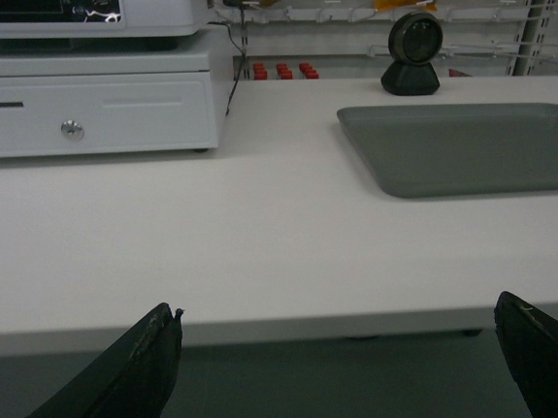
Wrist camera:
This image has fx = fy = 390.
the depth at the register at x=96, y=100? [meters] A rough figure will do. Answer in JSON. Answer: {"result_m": 0.43}
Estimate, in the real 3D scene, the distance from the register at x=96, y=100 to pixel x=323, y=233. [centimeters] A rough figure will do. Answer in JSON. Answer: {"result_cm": 28}
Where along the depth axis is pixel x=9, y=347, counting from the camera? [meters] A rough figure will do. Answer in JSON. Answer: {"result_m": 0.24}
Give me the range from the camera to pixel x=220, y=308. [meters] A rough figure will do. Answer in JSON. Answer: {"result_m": 0.25}
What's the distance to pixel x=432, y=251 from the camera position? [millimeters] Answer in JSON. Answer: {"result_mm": 298}
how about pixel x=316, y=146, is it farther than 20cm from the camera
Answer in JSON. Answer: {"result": true}
